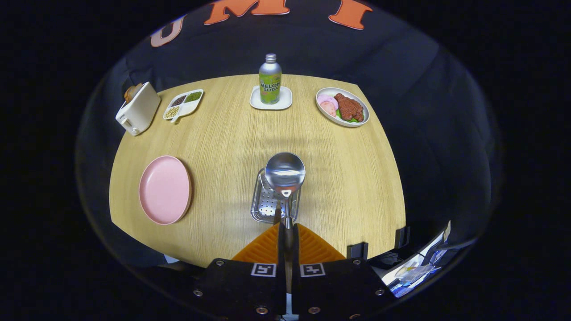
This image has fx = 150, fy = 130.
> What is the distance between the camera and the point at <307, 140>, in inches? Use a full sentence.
The distance between the lens and the point at <307, 140> is 15.6in.
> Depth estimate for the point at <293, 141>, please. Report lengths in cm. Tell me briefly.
The point at <293, 141> appears at a camera distance of 39.1cm.
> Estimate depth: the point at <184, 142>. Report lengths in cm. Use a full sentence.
In camera coordinates, the point at <184, 142> has a depth of 36.3cm.
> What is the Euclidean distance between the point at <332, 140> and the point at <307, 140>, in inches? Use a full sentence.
The point at <332, 140> and the point at <307, 140> sit about 2.9in from each other.
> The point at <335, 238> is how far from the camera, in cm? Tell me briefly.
The point at <335, 238> appears at a camera distance of 30.3cm.
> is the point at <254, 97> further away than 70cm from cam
Nope
